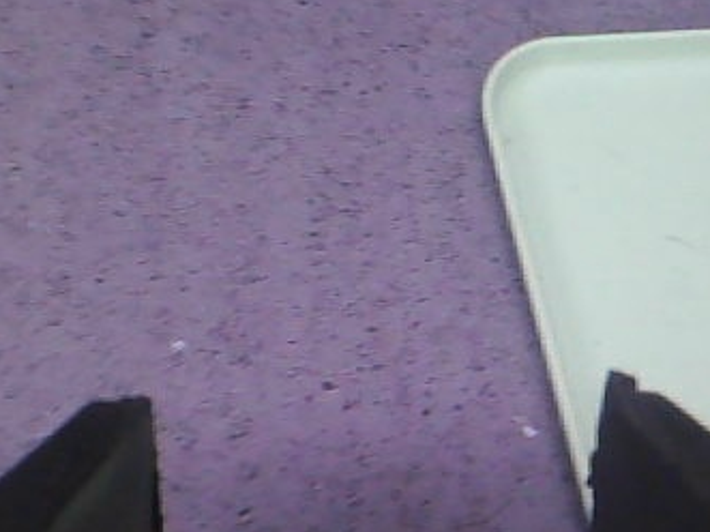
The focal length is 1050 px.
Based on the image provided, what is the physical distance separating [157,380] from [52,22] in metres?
0.154

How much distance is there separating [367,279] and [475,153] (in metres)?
0.067

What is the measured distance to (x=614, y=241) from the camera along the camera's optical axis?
1.198 ft

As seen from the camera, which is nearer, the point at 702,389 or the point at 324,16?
the point at 702,389

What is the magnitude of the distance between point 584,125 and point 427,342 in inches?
4.31

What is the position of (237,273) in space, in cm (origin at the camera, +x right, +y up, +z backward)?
(-3.9, -0.2, -35.1)

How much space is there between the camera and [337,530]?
310 millimetres

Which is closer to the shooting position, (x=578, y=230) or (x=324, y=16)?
(x=578, y=230)

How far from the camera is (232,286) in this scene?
0.348 metres

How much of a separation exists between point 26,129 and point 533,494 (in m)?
0.212

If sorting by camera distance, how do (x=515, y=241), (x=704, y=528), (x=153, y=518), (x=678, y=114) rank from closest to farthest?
(x=704, y=528) → (x=153, y=518) → (x=515, y=241) → (x=678, y=114)

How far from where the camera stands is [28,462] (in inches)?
3.87

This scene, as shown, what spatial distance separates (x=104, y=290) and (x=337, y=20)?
144 millimetres

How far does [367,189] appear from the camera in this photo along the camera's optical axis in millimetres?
371

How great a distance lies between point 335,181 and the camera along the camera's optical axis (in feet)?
1.220

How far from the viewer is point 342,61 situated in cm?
39.9

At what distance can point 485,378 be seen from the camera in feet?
1.109

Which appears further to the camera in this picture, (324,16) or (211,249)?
(324,16)

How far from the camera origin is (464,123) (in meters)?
0.389

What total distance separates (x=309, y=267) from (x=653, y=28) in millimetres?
178

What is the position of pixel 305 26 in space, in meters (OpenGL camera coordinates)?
(-0.019, 0.093, -0.406)

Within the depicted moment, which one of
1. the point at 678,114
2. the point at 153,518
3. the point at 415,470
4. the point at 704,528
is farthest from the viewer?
the point at 678,114

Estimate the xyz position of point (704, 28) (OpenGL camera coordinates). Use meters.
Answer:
(0.141, 0.096, -0.420)
